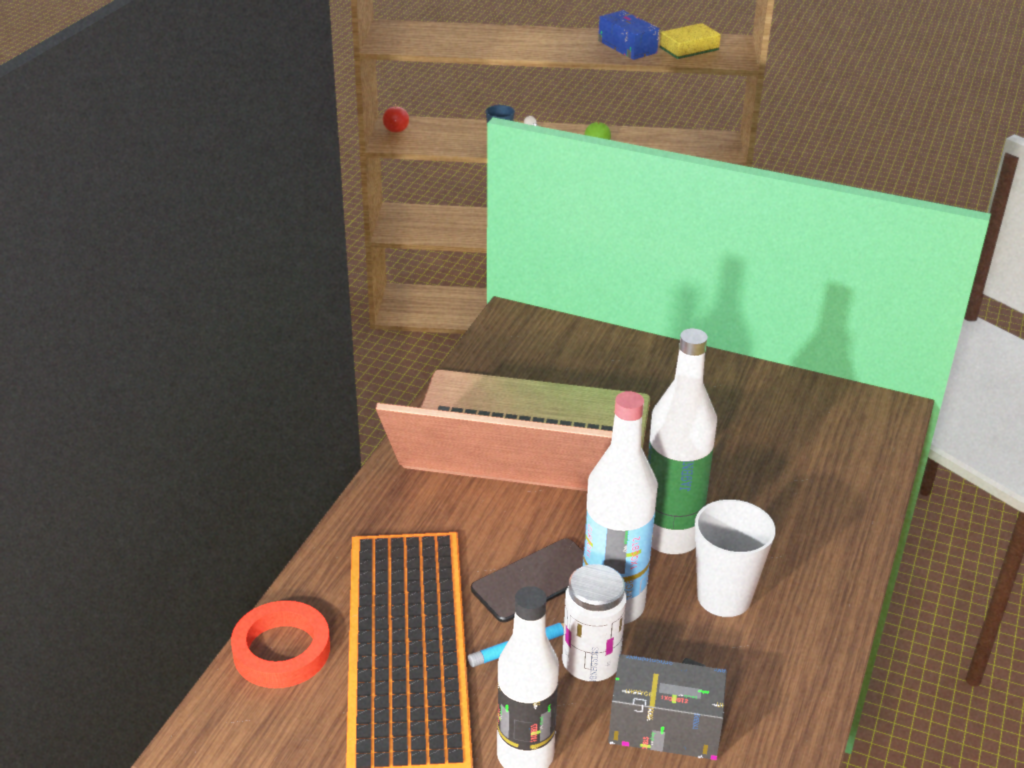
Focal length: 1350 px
<question>Which has the larger depth value, the box at x=667, y=706 or the laptop at x=503, y=437?</question>
<answer>The laptop</answer>
<question>For the log: distance between the spot at pixel x=771, y=106 and the jar at x=594, y=622?</question>
<answer>11.1 feet</answer>
<question>How far away does the keyboard at x=407, y=654 sit from the point where this was shot?</question>
<answer>5.0 feet</answer>
